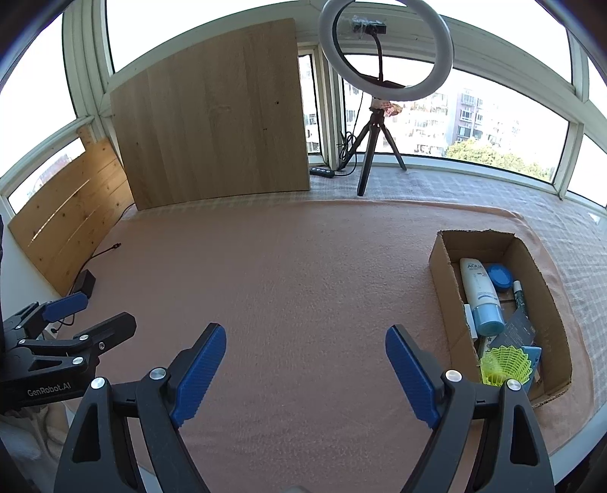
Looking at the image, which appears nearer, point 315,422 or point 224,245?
point 315,422

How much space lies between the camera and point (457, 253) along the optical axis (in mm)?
309

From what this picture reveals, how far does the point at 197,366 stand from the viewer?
76 mm

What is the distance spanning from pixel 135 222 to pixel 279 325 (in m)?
0.566

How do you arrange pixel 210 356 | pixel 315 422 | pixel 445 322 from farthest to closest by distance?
1. pixel 445 322
2. pixel 315 422
3. pixel 210 356

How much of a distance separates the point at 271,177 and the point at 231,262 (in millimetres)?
233

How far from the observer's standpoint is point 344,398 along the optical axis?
0.735ft

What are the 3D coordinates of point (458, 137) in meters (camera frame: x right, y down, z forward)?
(0.443, -0.365, 0.497)

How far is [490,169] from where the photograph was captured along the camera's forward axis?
521 millimetres

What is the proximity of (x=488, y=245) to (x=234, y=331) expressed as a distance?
409 mm

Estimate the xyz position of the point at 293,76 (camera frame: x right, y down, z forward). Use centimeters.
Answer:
(-2.2, -37.4, 36.0)

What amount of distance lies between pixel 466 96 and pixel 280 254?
0.657 metres

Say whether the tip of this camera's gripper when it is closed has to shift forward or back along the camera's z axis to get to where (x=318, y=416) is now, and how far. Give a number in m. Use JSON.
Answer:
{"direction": "forward", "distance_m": 0.085}

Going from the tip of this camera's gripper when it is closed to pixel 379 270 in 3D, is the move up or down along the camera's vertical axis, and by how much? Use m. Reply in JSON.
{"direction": "up", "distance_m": 0.025}

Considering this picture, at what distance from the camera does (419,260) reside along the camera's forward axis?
0.341 meters

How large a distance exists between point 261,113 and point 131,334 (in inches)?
18.35

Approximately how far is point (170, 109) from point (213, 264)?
412 millimetres

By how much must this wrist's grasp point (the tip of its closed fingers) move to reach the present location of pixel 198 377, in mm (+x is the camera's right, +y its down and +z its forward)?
(-42, 7, -54)

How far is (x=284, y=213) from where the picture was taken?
463 millimetres

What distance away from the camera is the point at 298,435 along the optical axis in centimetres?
20.1

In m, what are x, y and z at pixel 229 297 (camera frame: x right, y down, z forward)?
(-0.113, 0.050, 0.336)

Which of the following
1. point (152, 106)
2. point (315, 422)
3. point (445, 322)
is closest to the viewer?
point (315, 422)

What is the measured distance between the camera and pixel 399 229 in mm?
393

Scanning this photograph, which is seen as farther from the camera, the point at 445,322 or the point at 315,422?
the point at 445,322

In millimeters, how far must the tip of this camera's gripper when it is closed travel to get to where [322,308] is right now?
181

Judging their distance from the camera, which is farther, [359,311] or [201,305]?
[201,305]

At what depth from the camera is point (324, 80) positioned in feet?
1.318
